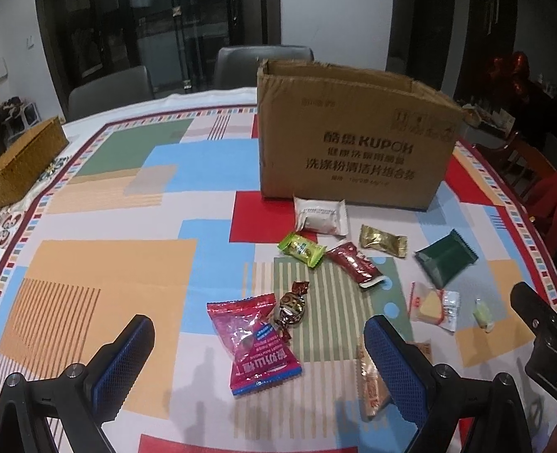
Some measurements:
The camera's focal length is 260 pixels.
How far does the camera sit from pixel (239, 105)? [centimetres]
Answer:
56.6cm
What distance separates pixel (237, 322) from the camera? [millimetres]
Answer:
185mm
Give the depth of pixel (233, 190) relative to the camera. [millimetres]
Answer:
333mm
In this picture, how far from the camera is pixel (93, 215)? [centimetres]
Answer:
30.1cm
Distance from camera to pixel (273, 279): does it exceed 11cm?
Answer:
Yes
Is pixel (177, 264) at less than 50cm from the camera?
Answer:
Yes
